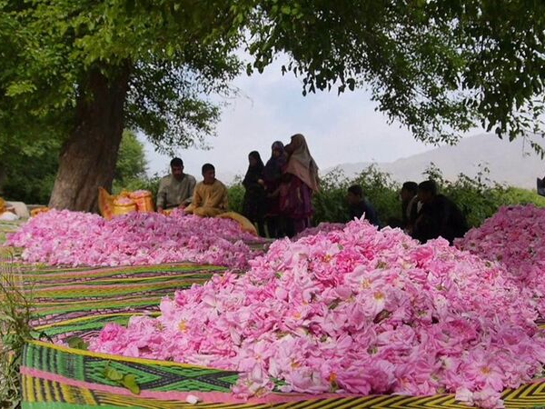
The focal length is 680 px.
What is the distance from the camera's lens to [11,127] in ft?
48.7

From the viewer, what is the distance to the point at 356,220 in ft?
12.7

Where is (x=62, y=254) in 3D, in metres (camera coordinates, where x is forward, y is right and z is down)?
(7.03, -2.14, 0.51)

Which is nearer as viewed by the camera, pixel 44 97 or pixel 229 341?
pixel 229 341

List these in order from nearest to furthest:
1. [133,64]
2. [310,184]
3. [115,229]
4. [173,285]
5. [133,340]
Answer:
1. [133,340]
2. [173,285]
3. [115,229]
4. [310,184]
5. [133,64]

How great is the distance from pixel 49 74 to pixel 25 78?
1.29 ft

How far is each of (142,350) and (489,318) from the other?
5.20 ft

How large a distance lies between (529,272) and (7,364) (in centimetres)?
379

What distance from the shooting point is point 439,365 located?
261 cm

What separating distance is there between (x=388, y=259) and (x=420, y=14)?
7.01 metres

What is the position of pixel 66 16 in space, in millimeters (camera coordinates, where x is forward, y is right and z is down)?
(11522, -3438, -3142)

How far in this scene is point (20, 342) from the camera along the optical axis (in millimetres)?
2911

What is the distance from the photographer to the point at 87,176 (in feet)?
43.1

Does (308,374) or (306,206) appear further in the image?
(306,206)

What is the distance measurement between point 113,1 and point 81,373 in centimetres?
673

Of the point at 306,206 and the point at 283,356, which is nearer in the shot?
the point at 283,356

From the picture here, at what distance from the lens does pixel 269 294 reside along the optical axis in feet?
10.1

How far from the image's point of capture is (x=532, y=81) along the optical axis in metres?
8.12

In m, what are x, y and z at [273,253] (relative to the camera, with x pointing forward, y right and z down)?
(3.51, 0.01, 0.25)

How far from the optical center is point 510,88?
833 centimetres

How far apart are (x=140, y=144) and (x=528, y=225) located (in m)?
37.8

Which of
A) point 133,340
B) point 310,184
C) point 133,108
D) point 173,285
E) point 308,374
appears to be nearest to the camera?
point 308,374

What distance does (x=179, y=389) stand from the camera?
250 centimetres
